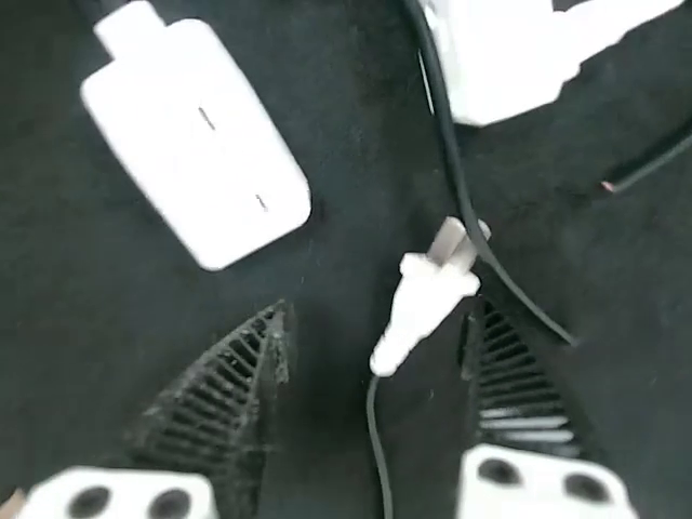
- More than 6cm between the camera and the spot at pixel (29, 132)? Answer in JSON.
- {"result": true}
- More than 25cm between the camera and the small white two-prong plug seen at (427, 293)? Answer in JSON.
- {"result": false}
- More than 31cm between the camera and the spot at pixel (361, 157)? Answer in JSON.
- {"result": false}
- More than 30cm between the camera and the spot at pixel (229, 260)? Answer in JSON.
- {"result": false}
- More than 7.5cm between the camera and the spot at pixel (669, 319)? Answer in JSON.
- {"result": true}
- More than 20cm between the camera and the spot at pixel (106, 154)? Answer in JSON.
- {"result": false}
